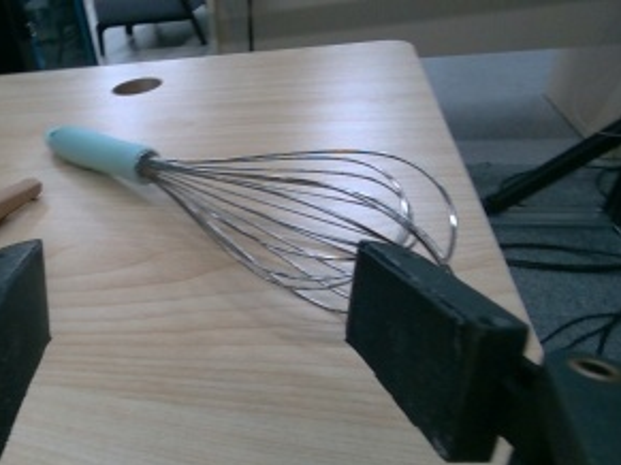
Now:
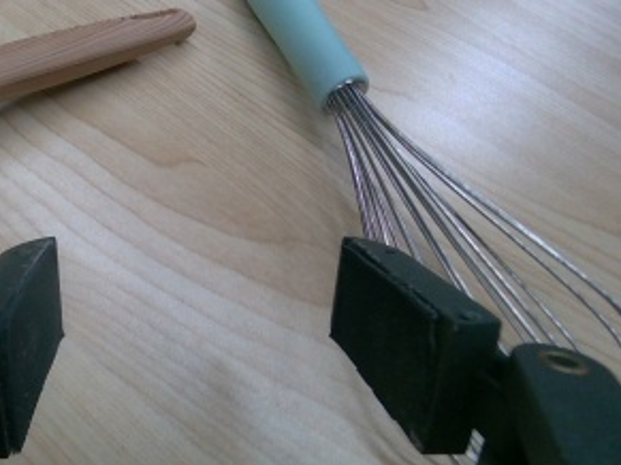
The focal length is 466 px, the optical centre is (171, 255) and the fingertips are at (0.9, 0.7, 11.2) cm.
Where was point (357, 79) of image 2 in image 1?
[147, 151]
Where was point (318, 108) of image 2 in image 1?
[136, 180]
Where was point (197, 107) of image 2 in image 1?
[59, 222]
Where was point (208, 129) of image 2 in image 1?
[71, 229]
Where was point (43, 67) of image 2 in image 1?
out of view
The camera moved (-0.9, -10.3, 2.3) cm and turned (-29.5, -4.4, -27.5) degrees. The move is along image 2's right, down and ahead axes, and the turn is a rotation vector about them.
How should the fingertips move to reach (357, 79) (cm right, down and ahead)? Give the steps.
Match in image 1: (147, 151)
Lens distortion: small
With the camera's turn undone = (147, 151) rotated by (29.5, 4.4, 27.5) degrees = (317, -144)
Disparity in y = -144 − 79 = -223 px
Pixels from centre = -144 − 255 = -399 px
Depth = (focal length × move down − pixels from centre × move ahead) ÷ disparity = (466 × (-10.3) − (-399) × 2.3) ÷ (-223) = (-4799.8 − (-917.7)) ÷ (-223) = -3882.1 ÷ (-223) = 17.4 cm
Right of the camera = (x − centre x) × depth ÷ focal length = (357 − 171) × 17.4 ÷ 466 = 6.9 cm
Down from the camera = (y − centre y) × depth ÷ focal length = (79 − 255) × 17.4 ÷ 466 = -6.6 cm
From the fingertips = (right, down, depth) − fingertips = (6.9, -6.6, 17.4) − (0.9, 0.7, 11.2) = (6.0, -7.3, 6.2) cm
Would the fingertips close on that exact spot? no
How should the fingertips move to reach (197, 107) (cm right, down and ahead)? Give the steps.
Match in image 1: (59, 222)
Lens distortion: small
With the camera's turn undone = (59, 222) rotated by (29.5, 4.4, 27.5) degrees = (174, -96)
Disparity in y = -96 − 107 = -203 px
Pixels from centre = -96 − 255 = -351 px
Depth = (focal length × move down − pixels from centre × move ahead) ÷ disparity = (466 × (-10.3) − (-351) × 2.3) ÷ (-203) = (-4799.8 − (-807.3)) ÷ (-203) = -3992.5 ÷ (-203) = 19.7 cm
Right of the camera = (x − centre x) × depth ÷ focal length = (197 − 171) × 19.7 ÷ 466 = 1.1 cm
Down from the camera = (y − centre y) × depth ÷ focal length = (107 − 255) × 19.7 ÷ 466 = -6.3 cm
From the fingertips = (right, down, depth) − fingertips = (1.1, -6.3, 19.7) − (0.9, 0.7, 11.2) = (0.2, -7.0, 8.5) cm
Would the fingertips close on that exact spot? no
